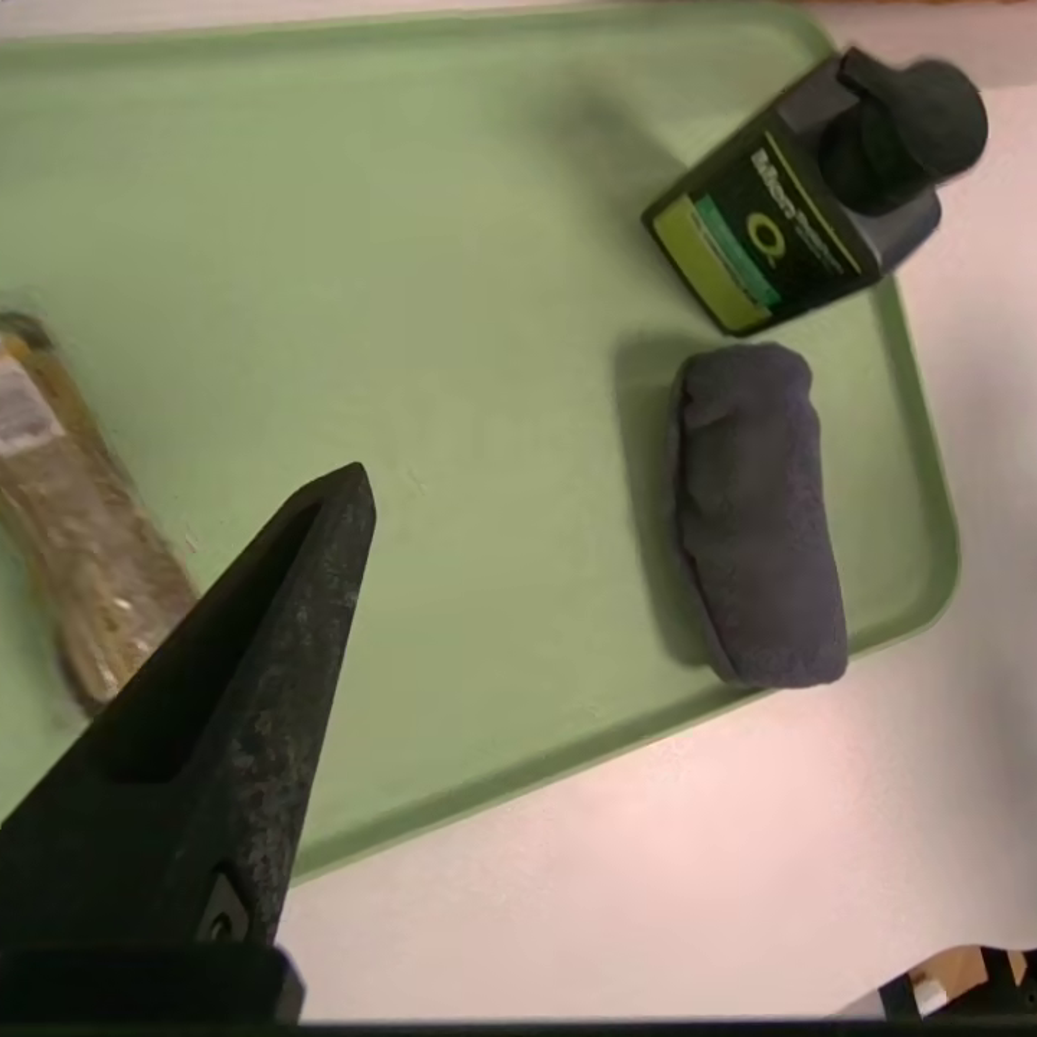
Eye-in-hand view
- Can you tell how far the towel is from the camera in millimeters?
= 322
- Quick check: width of the towel in millimeters?
= 56
- How long is the towel, as best you can tell in millimeters?
= 123
